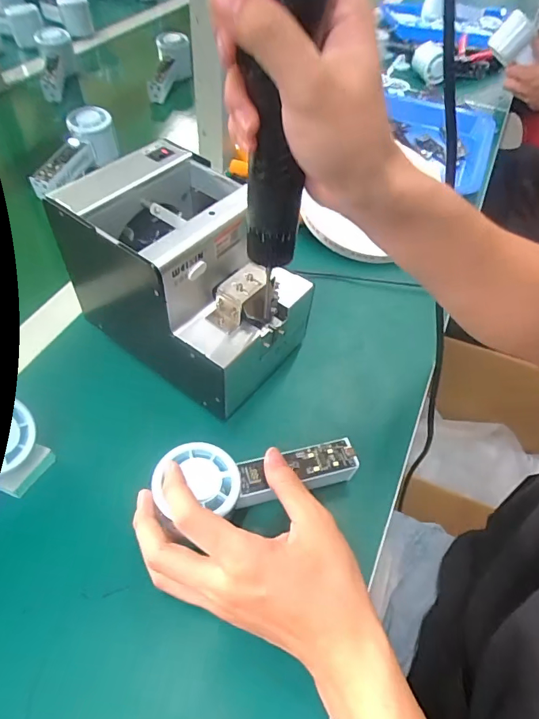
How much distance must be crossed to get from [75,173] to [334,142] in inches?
19.42

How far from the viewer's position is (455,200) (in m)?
0.280

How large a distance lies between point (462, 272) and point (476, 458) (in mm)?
957

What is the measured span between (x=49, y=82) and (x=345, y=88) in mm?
729

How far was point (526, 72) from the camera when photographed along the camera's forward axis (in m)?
0.779

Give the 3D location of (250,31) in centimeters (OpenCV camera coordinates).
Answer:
(-0.8, -14.1, 19.6)

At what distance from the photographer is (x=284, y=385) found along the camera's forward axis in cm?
43.5

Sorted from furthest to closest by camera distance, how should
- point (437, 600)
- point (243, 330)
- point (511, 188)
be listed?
1. point (511, 188)
2. point (437, 600)
3. point (243, 330)

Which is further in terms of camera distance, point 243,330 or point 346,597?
point 243,330

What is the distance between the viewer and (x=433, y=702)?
371 millimetres

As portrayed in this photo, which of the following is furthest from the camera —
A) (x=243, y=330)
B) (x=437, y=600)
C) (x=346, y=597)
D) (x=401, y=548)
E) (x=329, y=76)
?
(x=401, y=548)

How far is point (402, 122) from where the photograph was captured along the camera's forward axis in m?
0.761

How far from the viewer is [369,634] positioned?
258mm

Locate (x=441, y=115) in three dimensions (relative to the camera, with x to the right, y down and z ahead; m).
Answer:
(0.291, -0.411, 0.766)

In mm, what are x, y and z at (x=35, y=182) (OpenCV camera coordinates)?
(-291, -220, 566)

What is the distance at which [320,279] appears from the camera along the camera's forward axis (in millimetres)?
514

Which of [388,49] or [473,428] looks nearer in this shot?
[388,49]

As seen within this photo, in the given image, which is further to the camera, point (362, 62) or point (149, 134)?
point (149, 134)

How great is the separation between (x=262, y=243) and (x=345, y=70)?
0.365 ft

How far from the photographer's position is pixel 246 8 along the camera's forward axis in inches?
7.62

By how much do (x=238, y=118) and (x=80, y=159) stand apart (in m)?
0.455

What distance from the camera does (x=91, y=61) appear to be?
39.99 inches

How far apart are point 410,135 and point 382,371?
1.603 ft
